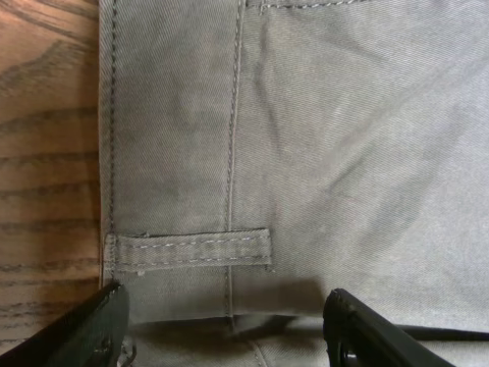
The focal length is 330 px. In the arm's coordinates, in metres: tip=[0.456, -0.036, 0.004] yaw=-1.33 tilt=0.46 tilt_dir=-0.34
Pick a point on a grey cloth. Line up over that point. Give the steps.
Grey cloth: at (336, 122)
Where the gripper would land: (218, 290)
Offset right in the image ≈ 0.039 m
Offset up in the image ≈ 0.053 m
Image right, in the arm's axes = (cos(yaw), sin(yaw)) = (cos(-1.33), sin(-1.33)) = (0.238, -0.971)
Image up, in the arm's axes = (-sin(yaw), cos(yaw)) = (0.971, 0.238)
Move = offset right × image right + offset up × image up = 0.039 × (0.238, -0.971) + 0.053 × (0.971, 0.238) = (0.061, -0.025) m
New position = tip + move = (0.456, -0.036) + (0.061, -0.025) = (0.517, -0.061) m
Length of the move = √(0.061² + (-0.025)²) = 0.066 m
Lined up before the move (within 0.02 m)? 0.066 ≥ 0.02, so no
